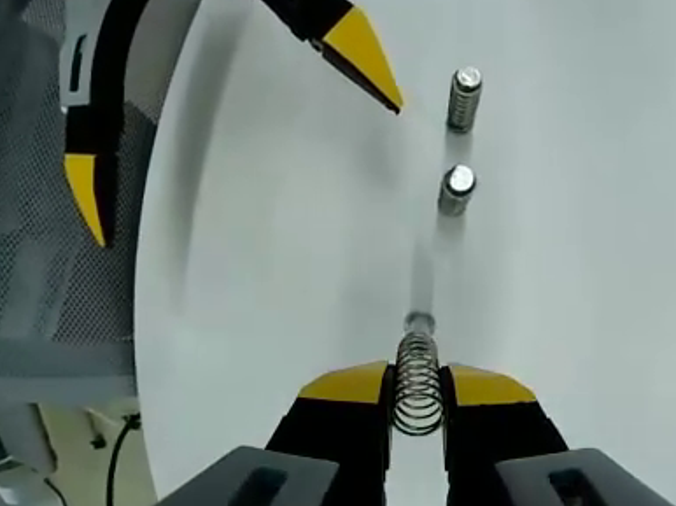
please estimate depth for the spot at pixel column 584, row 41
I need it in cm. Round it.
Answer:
Around 19 cm.
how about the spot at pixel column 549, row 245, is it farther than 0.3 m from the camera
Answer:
No.
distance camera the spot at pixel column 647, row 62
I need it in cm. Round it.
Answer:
It's about 17 cm away.
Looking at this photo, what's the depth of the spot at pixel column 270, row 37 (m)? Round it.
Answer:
Somewhere near 0.24 m.
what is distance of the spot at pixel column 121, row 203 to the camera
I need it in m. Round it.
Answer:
The spot at pixel column 121, row 203 sits about 0.28 m away.
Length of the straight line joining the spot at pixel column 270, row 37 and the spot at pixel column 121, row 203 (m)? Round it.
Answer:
That's roughly 0.18 m.
